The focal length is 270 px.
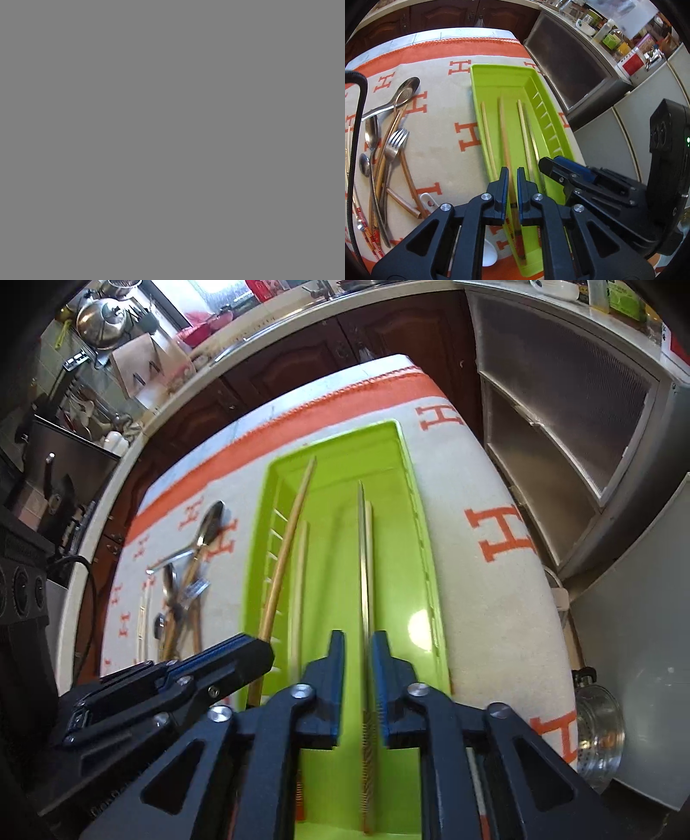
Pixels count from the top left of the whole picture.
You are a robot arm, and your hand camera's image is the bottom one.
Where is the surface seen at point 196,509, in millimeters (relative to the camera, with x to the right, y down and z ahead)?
(-259, -98, 360)

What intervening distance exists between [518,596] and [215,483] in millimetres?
431

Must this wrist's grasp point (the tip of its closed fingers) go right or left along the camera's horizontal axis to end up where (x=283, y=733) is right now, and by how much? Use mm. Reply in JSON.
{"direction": "left", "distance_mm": 20}

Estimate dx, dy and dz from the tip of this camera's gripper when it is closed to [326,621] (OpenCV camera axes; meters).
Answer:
(-0.024, 0.003, 0.071)

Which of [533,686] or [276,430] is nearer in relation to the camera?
[533,686]

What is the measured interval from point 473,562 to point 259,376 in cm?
95.0

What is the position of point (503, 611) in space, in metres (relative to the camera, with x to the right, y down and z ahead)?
(0.098, 0.027, 0.155)

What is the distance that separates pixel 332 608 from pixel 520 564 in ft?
0.48

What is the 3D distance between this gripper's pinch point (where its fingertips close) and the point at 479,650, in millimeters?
82

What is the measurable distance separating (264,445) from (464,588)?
35.0cm

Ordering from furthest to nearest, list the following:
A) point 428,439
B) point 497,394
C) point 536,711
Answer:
point 497,394 → point 428,439 → point 536,711

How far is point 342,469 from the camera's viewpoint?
236 mm

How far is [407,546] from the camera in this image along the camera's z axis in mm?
202

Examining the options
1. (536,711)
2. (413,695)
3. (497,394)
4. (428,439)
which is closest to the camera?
(413,695)

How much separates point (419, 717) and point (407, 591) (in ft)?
0.42

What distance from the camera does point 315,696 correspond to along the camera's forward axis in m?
0.07

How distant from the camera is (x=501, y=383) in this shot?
1.907 ft

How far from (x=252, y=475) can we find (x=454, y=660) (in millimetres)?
327

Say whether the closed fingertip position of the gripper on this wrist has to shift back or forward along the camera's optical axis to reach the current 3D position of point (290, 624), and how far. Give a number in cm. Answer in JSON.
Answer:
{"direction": "forward", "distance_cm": 7.6}

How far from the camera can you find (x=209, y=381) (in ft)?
2.17

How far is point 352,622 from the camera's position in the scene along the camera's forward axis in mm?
193

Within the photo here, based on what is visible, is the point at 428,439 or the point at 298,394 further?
the point at 298,394

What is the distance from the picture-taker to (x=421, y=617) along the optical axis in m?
0.17

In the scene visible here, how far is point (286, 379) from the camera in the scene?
0.73 m

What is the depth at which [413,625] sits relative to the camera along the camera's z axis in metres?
0.17

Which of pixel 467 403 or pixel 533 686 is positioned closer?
pixel 533 686

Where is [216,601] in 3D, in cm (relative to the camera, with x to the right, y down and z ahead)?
(-15.0, 3.3, 25.3)
